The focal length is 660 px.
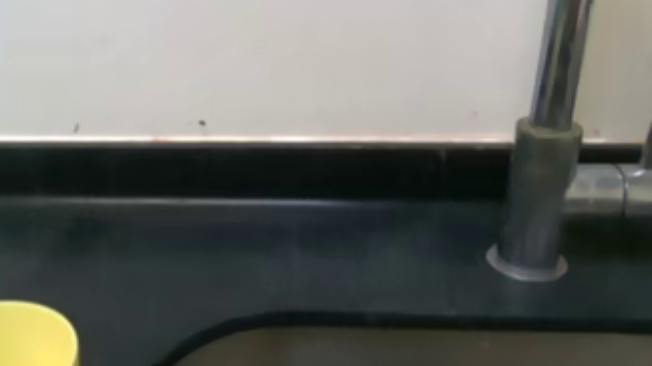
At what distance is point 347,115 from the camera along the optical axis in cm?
49.3

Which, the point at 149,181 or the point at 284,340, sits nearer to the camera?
the point at 284,340

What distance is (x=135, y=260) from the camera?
0.429 metres

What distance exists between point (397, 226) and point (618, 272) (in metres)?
0.141

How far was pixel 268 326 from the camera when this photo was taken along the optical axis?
369mm

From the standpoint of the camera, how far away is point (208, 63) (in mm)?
475

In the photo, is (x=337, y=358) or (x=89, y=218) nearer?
(x=337, y=358)

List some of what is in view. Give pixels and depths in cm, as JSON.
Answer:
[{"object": "tap", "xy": [568, 55], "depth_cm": 38.0}]

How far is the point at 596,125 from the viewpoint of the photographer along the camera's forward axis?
50.8cm

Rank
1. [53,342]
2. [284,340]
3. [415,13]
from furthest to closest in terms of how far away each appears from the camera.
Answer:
[415,13]
[284,340]
[53,342]

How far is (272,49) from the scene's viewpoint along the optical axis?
47.2 cm

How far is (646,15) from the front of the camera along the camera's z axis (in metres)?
0.477

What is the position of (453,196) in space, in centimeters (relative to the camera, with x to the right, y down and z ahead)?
(9.3, 1.0, 50.0)

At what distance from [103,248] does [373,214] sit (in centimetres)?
19.3

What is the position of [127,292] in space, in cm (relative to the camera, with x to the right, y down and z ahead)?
(-12.3, 6.8, 39.6)

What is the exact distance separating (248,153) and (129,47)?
116 millimetres

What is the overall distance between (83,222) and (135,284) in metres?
0.099

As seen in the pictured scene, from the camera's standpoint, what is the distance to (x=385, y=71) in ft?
1.573
